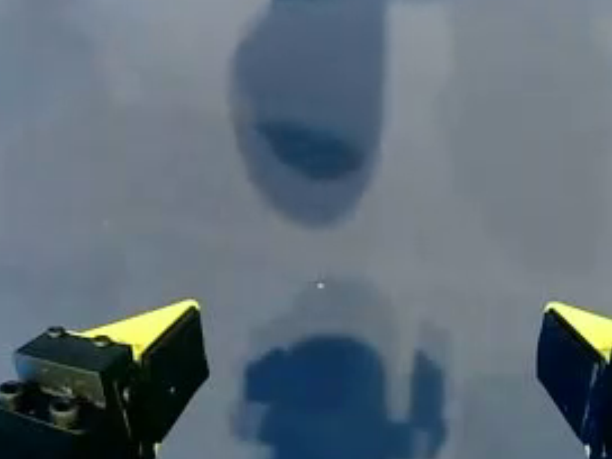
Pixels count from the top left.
measured depth of the surface at [417, 3] (inches): 14
est. distance the surface at [500, 302] to the surface at [410, 113] (inches): 6
the surface at [410, 113] observed depth (inches): 13
the surface at [115, 7] vs the surface at [356, 433] depth delta (inches): 3
the surface at [3, 185] z distance from camera (inches): 14
distance camera to the surface at [500, 302] (inches): 12
